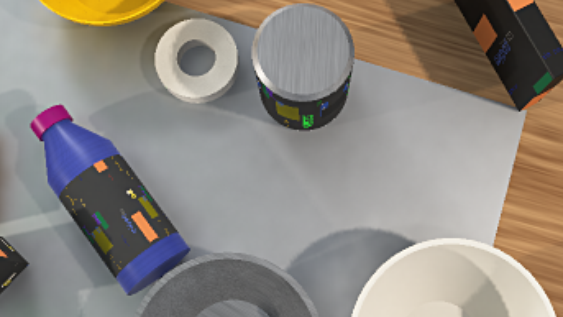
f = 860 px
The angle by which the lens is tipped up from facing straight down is 10°.
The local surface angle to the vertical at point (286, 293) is 26°.
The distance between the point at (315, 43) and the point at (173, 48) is 150 millimeters.
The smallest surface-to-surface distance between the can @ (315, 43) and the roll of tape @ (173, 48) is 20 millimeters.
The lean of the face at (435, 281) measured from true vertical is 33°.
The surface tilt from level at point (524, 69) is 90°.
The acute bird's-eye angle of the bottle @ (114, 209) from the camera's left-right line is 52°.
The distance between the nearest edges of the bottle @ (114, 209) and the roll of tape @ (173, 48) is 62 millimeters.
